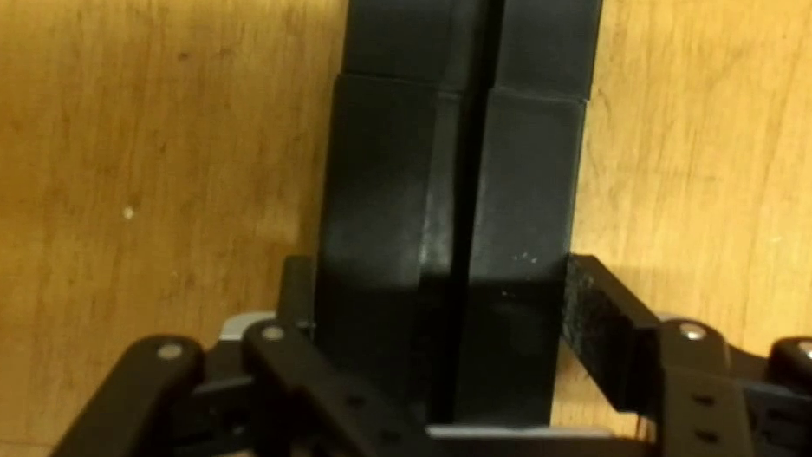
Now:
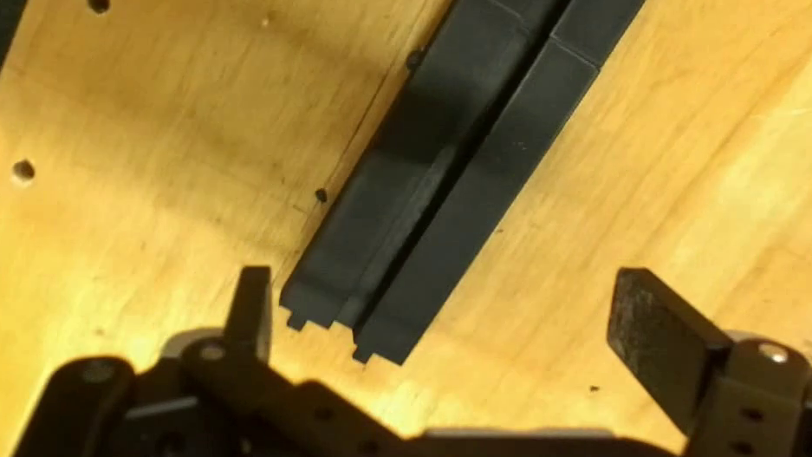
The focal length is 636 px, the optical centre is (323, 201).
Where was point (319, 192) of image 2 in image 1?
hidden
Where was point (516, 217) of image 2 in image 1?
hidden
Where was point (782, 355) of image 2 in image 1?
on the gripper
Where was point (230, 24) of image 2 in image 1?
[78, 235]
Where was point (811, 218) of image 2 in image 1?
out of view
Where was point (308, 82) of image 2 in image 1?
[223, 272]
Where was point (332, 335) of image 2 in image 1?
out of view
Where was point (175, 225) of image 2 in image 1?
out of view
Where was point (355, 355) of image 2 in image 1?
out of view
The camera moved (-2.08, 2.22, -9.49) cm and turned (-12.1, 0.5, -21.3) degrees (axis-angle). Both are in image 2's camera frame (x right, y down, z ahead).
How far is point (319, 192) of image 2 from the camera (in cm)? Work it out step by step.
In image 1: hidden, so can't triangulate
Estimated depth ≈ 27.9 cm
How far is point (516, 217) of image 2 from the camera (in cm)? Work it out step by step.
In image 1: hidden, so can't triangulate
Estimated depth ≈ 28.5 cm
